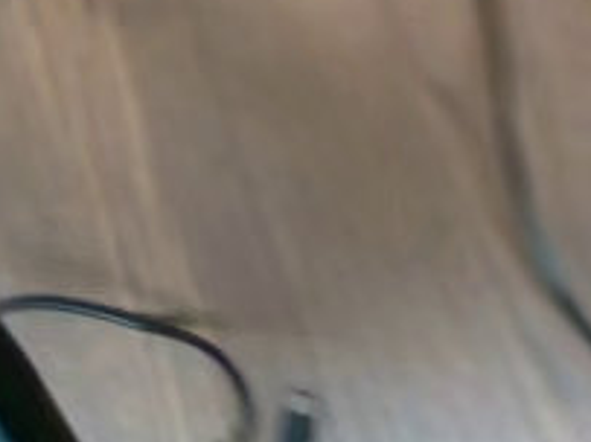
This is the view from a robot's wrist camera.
- Estimate depth: the spot at 429,175. (Unit: centimeters)
= 37.1
- Can you tell how far the spot at 374,141 is from the camera, in centimeters?
= 37.3
- What distance is the spot at 540,327 from the camera at, in centimeters?
= 36.5
- How far is the spot at 237,236 from me, looking through this camera, in centimeters?
= 36.6
- What's the z-distance of the spot at 577,321 from the camera, in centimeters?
= 36.6
- Is the gap between the camera and the spot at 379,210 smaller than 20 cm? Yes or no?
= no
- how far is the spot at 237,236 from the spot at 429,175 in real life
(Unit: centimeters)
= 7.8
- Not the pixel distance, the real one: how far is the spot at 577,321 from the spot at 374,141, in centimeters?
= 10.1
